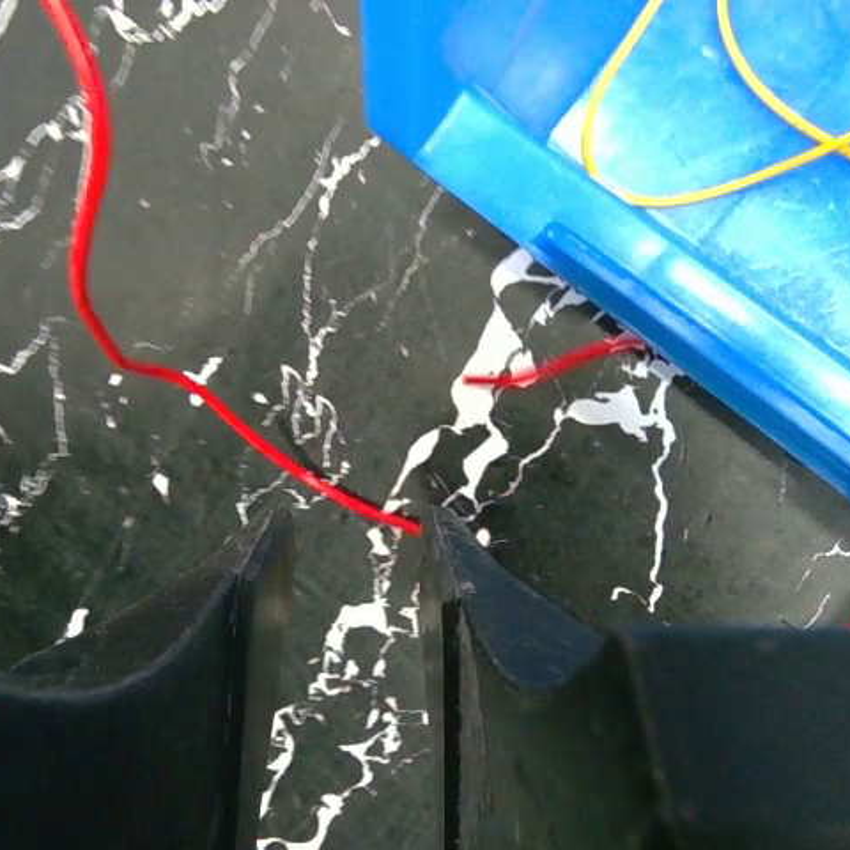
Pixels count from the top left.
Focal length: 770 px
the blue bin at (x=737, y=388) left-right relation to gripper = right
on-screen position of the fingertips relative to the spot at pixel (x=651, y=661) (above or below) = above
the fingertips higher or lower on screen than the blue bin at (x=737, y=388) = lower
